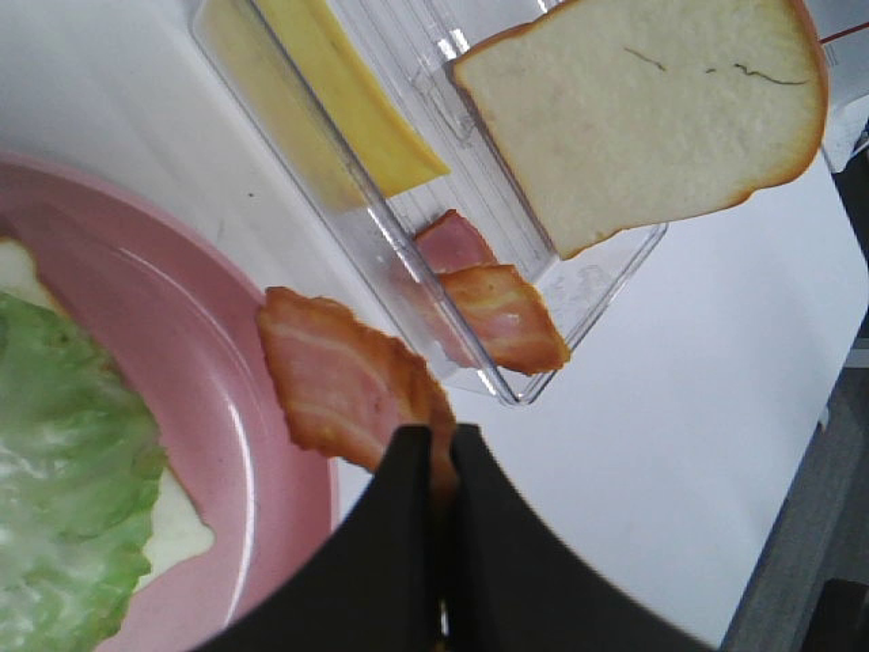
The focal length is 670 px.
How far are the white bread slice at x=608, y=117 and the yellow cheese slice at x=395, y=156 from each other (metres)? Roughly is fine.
roughly 0.11 meters

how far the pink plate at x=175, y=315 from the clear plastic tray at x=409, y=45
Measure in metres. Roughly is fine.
roughly 0.16 meters

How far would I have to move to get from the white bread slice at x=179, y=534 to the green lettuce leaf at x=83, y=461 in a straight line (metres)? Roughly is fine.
roughly 0.04 meters

